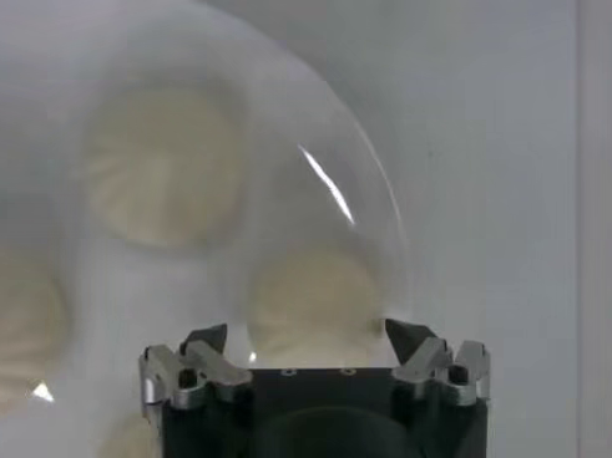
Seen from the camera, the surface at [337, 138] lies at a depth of 9.3 inches.
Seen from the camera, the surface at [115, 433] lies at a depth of 8.2 inches.
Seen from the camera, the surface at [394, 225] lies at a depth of 10.0 inches.
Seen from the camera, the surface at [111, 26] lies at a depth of 7.6 inches.
